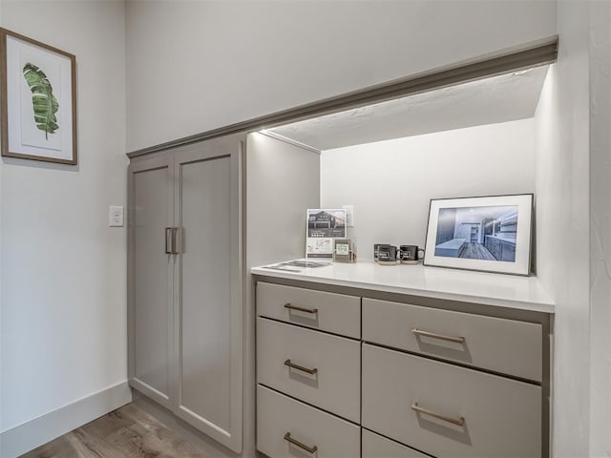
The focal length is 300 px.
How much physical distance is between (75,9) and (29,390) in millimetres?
2157

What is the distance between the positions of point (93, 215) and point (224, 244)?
0.99m

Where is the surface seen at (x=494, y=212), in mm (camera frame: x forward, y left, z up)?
(1308, -826, 73)

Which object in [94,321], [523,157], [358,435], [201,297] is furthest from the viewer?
[94,321]

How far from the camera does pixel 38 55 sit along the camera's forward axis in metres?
1.60

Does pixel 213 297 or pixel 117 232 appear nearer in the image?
pixel 213 297

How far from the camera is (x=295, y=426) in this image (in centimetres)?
125

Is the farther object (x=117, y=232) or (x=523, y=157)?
(x=117, y=232)

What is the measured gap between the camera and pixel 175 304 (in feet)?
5.47

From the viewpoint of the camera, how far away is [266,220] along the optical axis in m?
1.49

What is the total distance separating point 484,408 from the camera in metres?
0.87

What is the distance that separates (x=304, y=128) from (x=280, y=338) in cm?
97

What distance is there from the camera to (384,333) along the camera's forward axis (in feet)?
3.41

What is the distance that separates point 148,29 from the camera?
1843mm

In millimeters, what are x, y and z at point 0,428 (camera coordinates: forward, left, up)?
(1475, 1508, -989)

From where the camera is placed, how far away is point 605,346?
1.42 feet

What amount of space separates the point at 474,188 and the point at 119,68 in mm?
2280

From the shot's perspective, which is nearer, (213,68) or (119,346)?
(213,68)

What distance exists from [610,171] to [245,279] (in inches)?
48.7

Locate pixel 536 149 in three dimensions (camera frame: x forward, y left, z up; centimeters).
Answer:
(125, -96, 33)

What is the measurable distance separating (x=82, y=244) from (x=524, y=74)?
225 cm

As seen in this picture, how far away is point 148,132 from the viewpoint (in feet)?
6.04

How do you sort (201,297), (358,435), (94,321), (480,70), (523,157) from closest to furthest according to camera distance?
(480,70)
(358,435)
(523,157)
(201,297)
(94,321)
